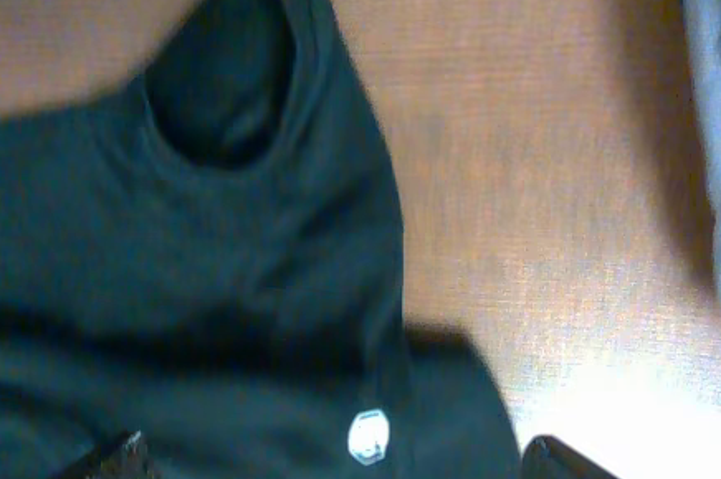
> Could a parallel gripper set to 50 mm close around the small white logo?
yes
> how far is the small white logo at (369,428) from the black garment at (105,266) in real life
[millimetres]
about 179 mm
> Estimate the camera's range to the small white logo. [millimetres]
about 285 mm
